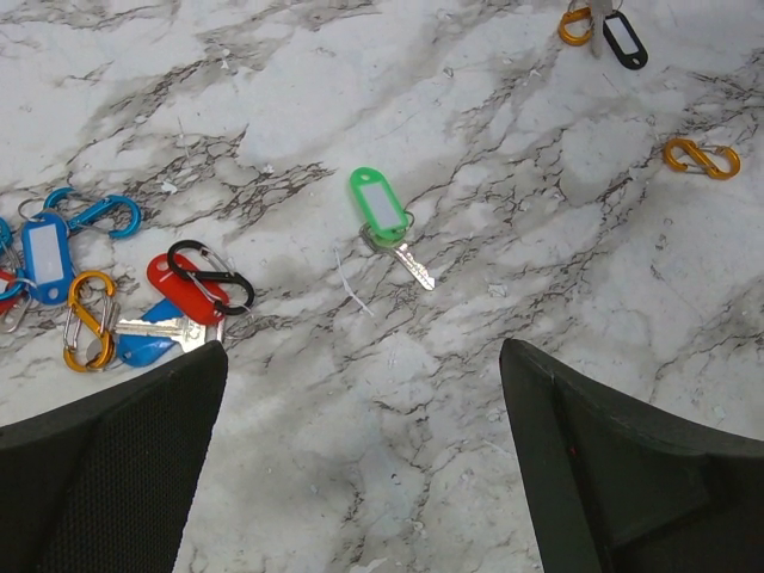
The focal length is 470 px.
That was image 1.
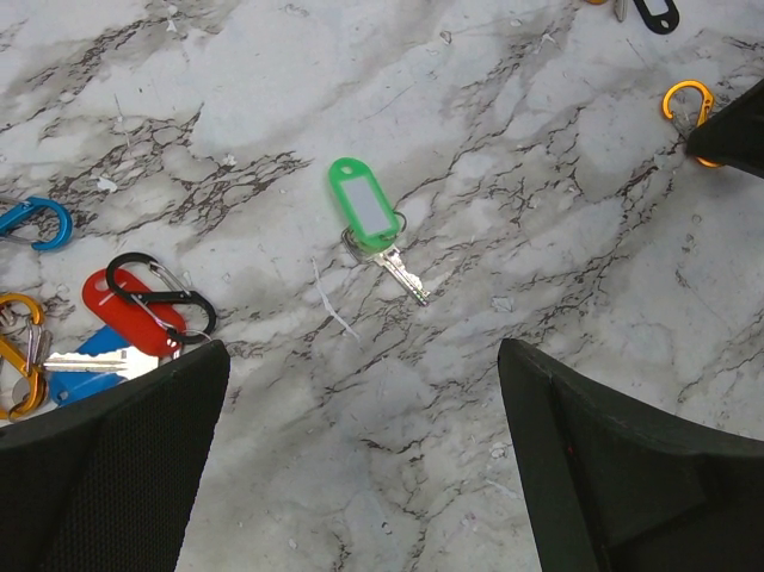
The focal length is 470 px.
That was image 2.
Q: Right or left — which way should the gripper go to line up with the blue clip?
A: left
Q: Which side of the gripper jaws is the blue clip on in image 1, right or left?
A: left
